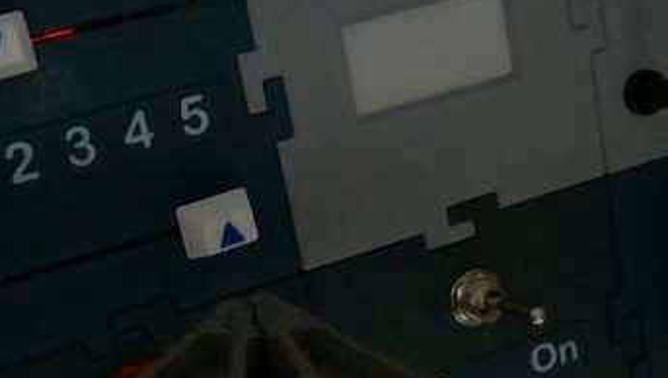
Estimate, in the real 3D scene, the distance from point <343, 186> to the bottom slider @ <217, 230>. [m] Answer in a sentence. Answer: Point <343, 186> and the bottom slider @ <217, 230> are 0.043 m apart.
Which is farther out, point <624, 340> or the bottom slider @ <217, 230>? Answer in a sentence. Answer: Checking point <624, 340> against the bottom slider @ <217, 230>, the farther from the camera turns out to be point <624, 340>.
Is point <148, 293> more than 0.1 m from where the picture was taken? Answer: yes
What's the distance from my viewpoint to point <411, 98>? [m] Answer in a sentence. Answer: The z-distance from the camera to point <411, 98> is 0.238 m.
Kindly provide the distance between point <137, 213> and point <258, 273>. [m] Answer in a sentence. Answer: Going straight from point <137, 213> to point <258, 273> covers 0.038 m.
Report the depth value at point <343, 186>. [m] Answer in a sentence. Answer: Along the camera's viewing axis, point <343, 186> is 0.234 m out.
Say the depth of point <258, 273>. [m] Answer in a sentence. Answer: From the viewpoint of this photo, point <258, 273> is 0.228 m away.
